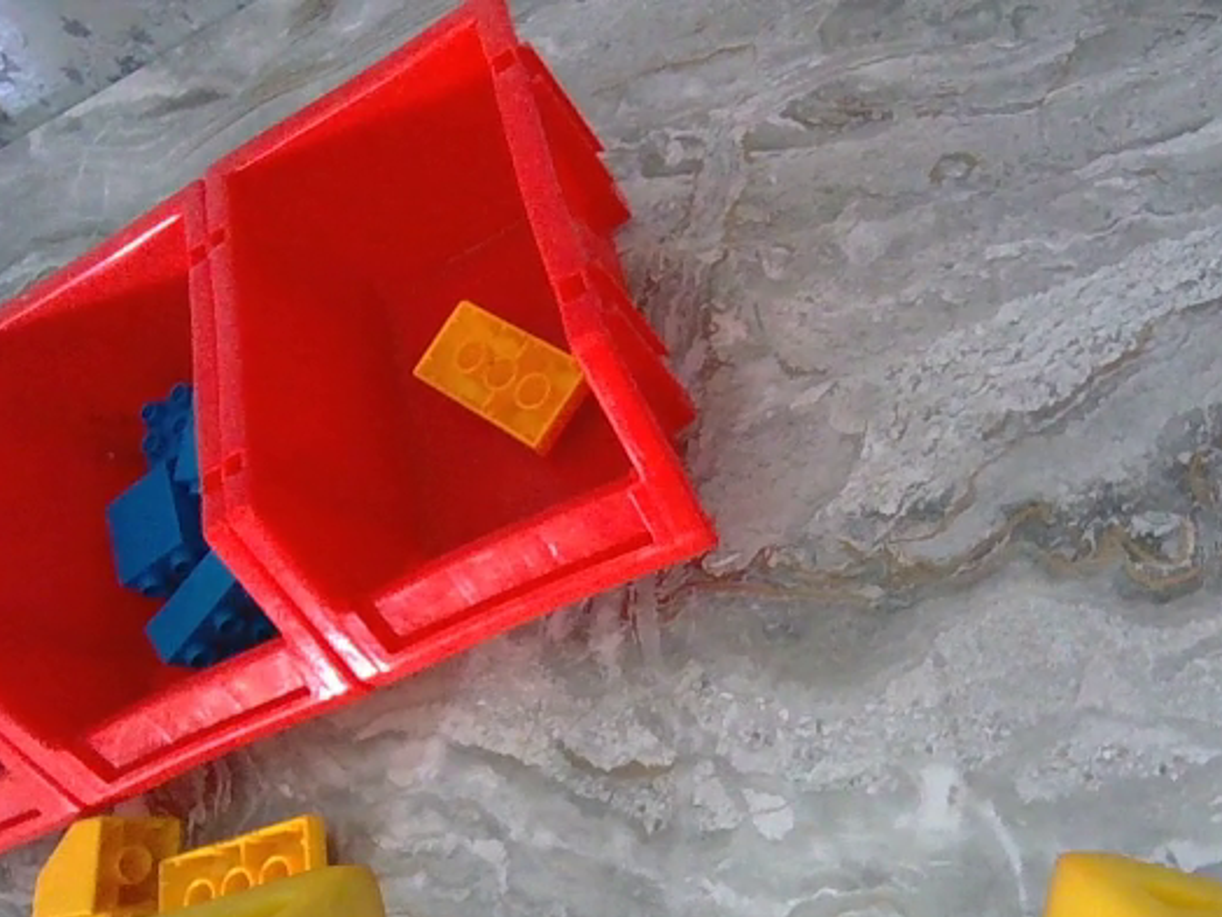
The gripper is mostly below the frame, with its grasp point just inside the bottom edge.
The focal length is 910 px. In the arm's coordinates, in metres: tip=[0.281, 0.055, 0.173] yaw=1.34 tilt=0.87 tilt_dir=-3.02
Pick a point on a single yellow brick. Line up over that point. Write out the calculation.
Single yellow brick: pixel (497, 376)
Spot straight below the gripper: (953, 897)
Error right in the image ~ -0.126 m
Error up in the image ~ 0.166 m
Image right, in the arm's axes = (cos(yaw), sin(yaw)) = (cos(1.34), sin(1.34)) = (0.229, 0.973)
Image up, in the arm's axes = (-sin(yaw), cos(yaw)) = (-0.973, 0.229)
Move = error right * image right + error up * image up = -0.126 * (0.229, 0.973) + 0.166 * (-0.973, 0.229) = (-0.190, -0.085) m
Goal = tip + move = (0.281, 0.055) + (-0.190, -0.085) = (0.091, -0.030) m
Length of the move = sqrt((-0.190)**2 + (-0.085)**2) = 0.208 m
Lined up to begin with (within 0.02 m)? 0.208 >= 0.02, so no
